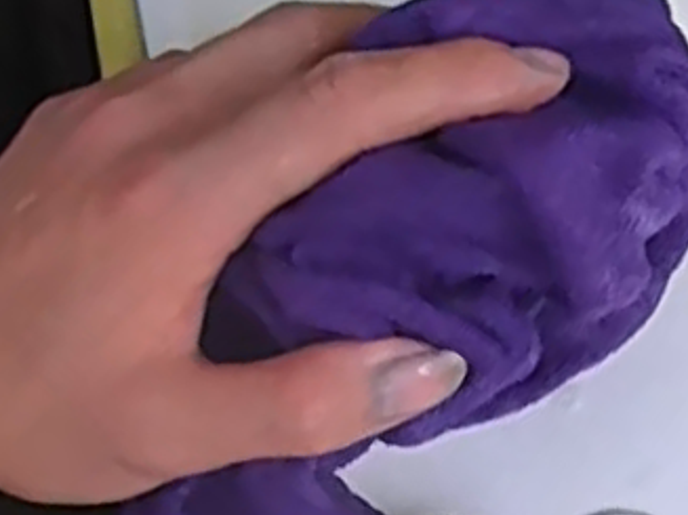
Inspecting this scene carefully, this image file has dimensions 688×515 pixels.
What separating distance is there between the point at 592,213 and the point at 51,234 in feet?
0.381

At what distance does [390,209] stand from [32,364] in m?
0.081

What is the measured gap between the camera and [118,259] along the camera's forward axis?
265 mm

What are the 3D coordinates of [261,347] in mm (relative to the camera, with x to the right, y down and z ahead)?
(-17, 19, 269)

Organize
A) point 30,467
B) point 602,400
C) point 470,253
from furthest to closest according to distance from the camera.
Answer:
point 602,400, point 30,467, point 470,253

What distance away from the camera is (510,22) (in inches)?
11.11

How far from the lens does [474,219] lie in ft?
0.812

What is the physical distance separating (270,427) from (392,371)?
27 mm

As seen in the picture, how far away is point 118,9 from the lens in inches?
15.32

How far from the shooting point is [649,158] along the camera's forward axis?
0.816ft

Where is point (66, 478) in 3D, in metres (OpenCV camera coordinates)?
(-0.060, 0.048, 0.277)

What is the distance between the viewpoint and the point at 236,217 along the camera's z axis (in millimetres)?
268

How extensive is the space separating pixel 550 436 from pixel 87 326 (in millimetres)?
115

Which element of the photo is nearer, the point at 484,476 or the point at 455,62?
the point at 455,62

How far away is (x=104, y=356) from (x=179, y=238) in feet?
0.094

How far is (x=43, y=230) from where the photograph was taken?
0.925ft

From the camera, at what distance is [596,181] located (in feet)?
0.810

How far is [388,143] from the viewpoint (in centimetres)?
26.2

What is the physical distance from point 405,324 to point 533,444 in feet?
0.204

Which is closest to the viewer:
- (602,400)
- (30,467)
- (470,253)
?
(470,253)

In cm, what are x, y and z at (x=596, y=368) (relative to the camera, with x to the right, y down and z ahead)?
(6.2, 2.8, 31.5)

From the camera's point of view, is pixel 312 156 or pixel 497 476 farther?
pixel 497 476

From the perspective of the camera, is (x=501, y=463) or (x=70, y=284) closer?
(x=70, y=284)
